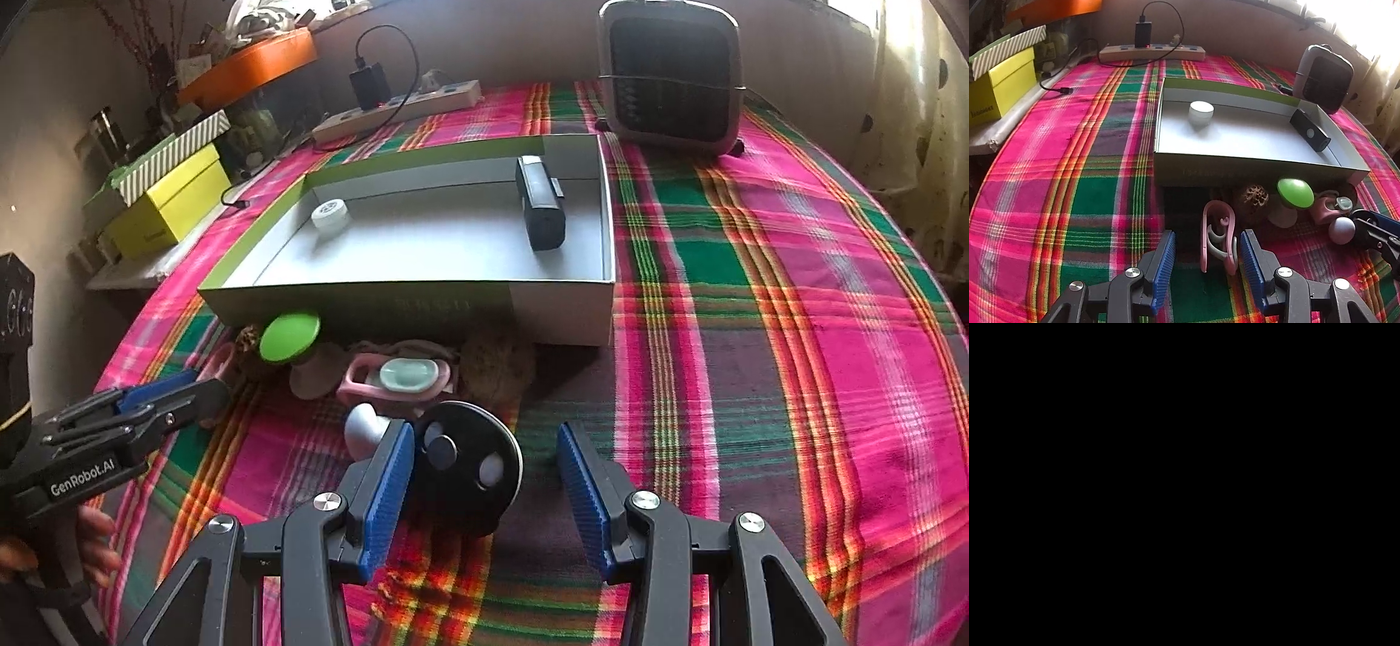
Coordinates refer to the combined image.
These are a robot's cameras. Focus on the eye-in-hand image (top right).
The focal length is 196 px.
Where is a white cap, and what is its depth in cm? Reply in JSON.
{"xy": [1201, 114], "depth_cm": 20.3}
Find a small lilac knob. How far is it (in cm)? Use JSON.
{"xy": [1341, 229], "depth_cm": 13.7}
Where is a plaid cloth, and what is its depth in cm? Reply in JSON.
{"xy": [1059, 198], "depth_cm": 12.7}
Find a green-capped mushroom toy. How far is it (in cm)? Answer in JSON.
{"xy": [1295, 193], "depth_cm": 13.6}
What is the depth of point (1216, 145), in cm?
19.7
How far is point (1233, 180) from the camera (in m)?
0.158
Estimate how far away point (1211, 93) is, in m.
0.239
